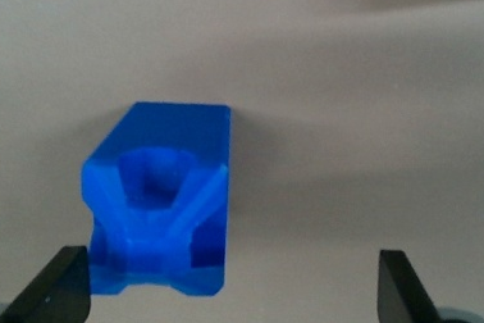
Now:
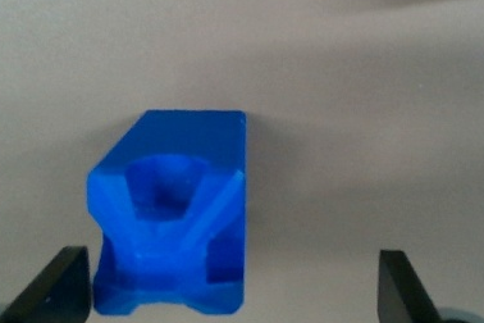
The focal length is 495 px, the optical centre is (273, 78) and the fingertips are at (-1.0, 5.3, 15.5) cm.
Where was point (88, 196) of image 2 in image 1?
[83, 186]
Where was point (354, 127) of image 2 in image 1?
[333, 122]
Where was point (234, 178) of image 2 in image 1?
[219, 172]
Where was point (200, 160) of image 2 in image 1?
[187, 154]
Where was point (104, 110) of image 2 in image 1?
[95, 101]
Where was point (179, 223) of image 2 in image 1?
[166, 212]
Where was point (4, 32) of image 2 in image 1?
out of view
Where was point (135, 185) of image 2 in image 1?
[126, 176]
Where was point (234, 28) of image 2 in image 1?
[222, 26]
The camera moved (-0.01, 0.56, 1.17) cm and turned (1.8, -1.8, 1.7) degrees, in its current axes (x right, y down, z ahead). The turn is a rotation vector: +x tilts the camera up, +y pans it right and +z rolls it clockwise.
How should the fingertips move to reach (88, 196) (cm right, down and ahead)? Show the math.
In image 1: (83, 186)
Lens distortion: small
Without the rotation = (83, 186) rotated by (-1.8, 1.8, -1.7) degrees = (103, 206)
Shift in x = 103 - 88 = 15 px
Pixels from centre = 103 - 273 = -170 px
Depth = (focal length × move right - pixels from centre × move ahead) / shift = (495 × (-0.01) - (-170) × 1.17) / 15 = (-4.95 - (-198.9)) / 15 = 193.95 / 15 = 12.9 cm
Right of the camera = (x - centre x) × depth / focal length = (88 - 273) × 12.9 / 495 = -4.8 cm
Down from the camera = (y - centre y) × depth / focal length = (196 - 78) × 12.9 / 495 = 3.1 cm
Offset = (right, down, depth) - fingertips = (-4.8, 3.1, 12.9) - (-1.0, 5.3, 15.5) = (-3.8, -2.2, -2.6) cm
Between the fingers? no
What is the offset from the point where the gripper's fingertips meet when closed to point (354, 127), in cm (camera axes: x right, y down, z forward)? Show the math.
In image 1: (333, 122)
Lens distortion: small
Without the rotation = (333, 122) rotated by (-1.8, 1.8, -1.7) degrees = (351, 136)
Shift in y = 136 - 127 = 9 px, too small to triangulate
Estimated depth ≈ 22.4 cm
Right of the camera = (x - centre x) × depth / focal length = (354 - 273) × 22.4 / 495 = 3.7 cm
Down from the camera = (y - centre y) × depth / focal length = (127 - 78) × 22.4 / 495 = 2.2 cm
Offset = (right, down, depth) - fingertips = (3.7, 2.2, 22.4) - (-1.0, 5.3, 15.5) = (4.7, -3.1, 6.9) cm
Between the fingers? no
